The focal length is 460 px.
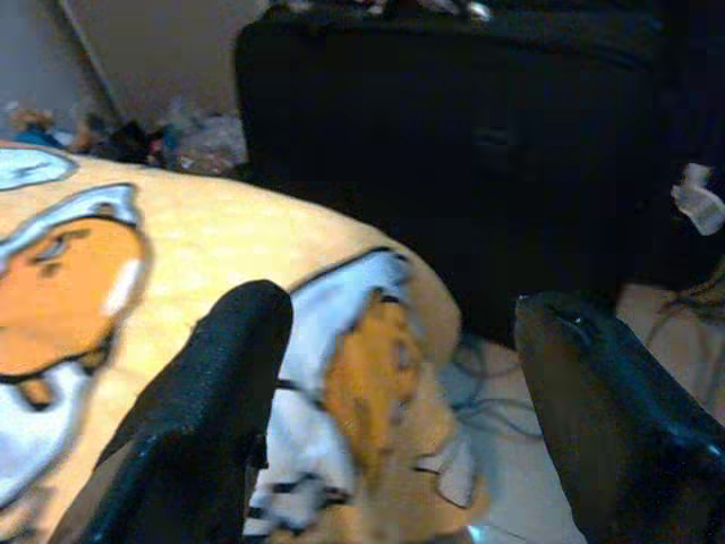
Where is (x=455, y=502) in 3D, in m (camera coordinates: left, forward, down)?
(-0.106, 0.541, 0.272)

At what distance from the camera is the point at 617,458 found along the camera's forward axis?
0.065m

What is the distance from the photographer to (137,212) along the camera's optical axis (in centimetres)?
36.9

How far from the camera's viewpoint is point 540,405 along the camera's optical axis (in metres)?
0.089

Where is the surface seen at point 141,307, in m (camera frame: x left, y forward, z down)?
(0.147, 0.301, 0.024)

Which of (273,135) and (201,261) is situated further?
(273,135)

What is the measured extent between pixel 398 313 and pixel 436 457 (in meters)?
0.199

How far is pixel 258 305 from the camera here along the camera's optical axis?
0.291 feet

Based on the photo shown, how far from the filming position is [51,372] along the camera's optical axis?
0.905ft

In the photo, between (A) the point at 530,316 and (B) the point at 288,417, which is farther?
(B) the point at 288,417

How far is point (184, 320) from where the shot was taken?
11.57 inches

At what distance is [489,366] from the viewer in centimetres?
92.1

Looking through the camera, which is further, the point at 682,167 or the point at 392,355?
the point at 682,167

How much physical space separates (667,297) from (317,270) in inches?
35.06

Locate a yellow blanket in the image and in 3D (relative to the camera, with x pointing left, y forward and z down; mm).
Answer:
[204,249], at (118, 337, -16)

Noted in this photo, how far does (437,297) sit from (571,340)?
0.486m

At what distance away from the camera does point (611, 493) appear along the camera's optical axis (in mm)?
67

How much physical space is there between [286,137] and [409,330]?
0.578 meters
